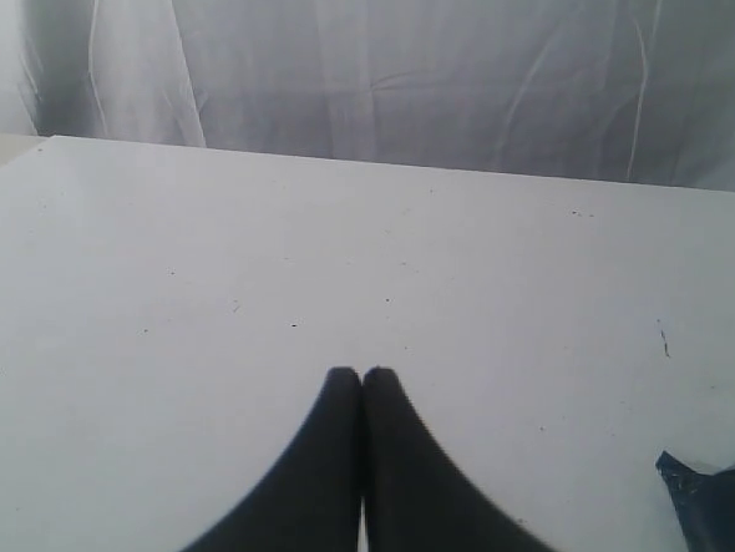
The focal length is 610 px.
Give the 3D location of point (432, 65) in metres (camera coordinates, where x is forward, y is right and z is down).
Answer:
(0.749, 0.081, -0.259)

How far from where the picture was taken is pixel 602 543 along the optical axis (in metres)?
0.339

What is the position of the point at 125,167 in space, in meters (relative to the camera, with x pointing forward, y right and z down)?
(0.760, -0.303, -0.136)

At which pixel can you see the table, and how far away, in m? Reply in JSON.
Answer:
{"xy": [206, 252], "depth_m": 0.591}

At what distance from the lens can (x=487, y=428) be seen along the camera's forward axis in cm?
40.4

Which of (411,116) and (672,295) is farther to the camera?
(411,116)

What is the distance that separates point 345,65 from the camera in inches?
30.46

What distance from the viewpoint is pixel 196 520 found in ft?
1.161

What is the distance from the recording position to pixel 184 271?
56.5 centimetres

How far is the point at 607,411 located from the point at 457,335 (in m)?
0.117

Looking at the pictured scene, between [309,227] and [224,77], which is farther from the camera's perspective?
[224,77]

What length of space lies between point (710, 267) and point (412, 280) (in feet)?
0.844

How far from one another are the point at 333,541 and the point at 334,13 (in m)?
0.762

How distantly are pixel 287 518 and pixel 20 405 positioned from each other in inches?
16.97

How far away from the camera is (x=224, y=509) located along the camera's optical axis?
1.181 feet

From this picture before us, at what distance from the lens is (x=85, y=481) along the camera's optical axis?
14.84 inches

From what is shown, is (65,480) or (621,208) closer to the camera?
(65,480)

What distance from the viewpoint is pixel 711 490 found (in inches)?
13.02
